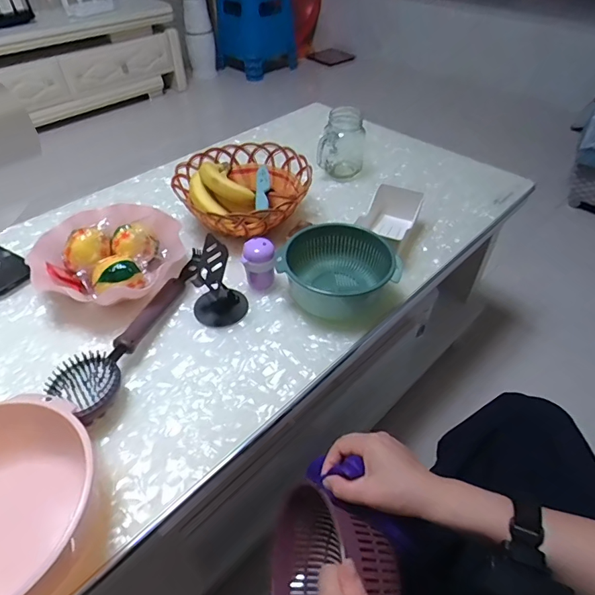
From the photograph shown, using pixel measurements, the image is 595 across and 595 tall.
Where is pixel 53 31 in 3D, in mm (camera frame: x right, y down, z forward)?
(-1159, -1261, 2047)

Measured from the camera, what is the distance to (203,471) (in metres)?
0.488

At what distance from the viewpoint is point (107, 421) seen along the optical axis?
0.529 meters

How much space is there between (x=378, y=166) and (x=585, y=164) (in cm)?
74.9

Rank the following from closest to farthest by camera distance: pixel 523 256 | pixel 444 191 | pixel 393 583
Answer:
1. pixel 393 583
2. pixel 444 191
3. pixel 523 256

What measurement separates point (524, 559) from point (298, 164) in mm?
688

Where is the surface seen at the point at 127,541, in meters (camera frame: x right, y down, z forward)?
(-0.174, 0.250, 0.441)

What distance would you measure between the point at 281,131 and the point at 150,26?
161.3 centimetres

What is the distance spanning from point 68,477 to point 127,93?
230.5 centimetres

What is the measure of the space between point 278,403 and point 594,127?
3.884 ft

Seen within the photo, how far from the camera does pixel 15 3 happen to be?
6.411ft

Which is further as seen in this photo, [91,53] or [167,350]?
[91,53]

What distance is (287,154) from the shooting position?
839mm

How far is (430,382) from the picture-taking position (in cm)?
157.6

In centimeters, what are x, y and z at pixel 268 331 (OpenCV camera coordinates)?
(-4.3, 5.0, 63.5)

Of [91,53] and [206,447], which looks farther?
[91,53]

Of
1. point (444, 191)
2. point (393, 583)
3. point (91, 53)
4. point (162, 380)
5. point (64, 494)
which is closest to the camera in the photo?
point (393, 583)

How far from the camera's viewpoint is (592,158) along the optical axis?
128.5 cm

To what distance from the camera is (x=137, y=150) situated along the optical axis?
2479 millimetres

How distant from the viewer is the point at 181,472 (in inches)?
19.21

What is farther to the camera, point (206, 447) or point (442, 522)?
point (206, 447)

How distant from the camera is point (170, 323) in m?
0.646

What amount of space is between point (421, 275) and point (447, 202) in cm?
22.0
